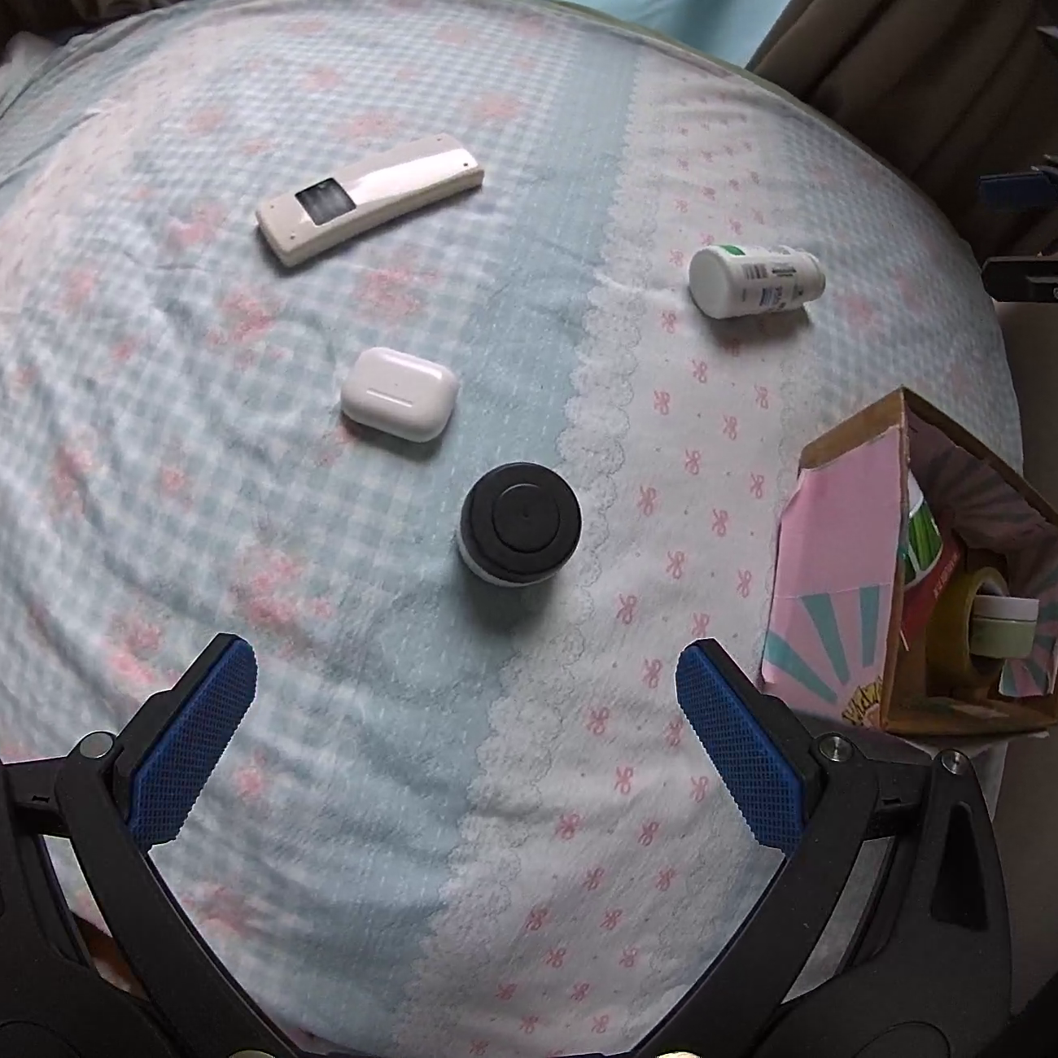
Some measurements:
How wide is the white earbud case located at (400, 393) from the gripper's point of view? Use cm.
Maybe 5.9 cm.

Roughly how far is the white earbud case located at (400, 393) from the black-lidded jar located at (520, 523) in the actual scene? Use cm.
They're about 9.4 cm apart.

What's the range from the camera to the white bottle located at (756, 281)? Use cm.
Close to 26.1 cm.

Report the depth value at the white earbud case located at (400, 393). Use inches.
About 9.9 in.

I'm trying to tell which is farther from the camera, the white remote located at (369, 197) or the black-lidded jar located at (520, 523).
The white remote, I'd say.

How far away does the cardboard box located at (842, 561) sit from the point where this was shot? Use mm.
Its depth is about 206 mm.

